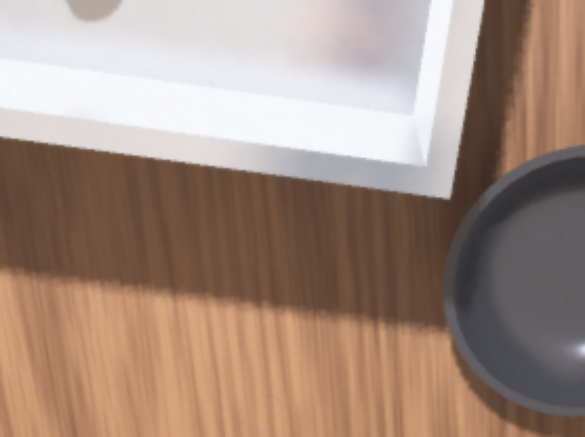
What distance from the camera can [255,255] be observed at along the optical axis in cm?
29.1

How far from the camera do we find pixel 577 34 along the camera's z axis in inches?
10.49

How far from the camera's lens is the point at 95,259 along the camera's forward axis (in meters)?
0.296

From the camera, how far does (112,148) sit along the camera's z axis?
208mm

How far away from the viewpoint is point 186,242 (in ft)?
0.959

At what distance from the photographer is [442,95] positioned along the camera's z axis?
0.653ft
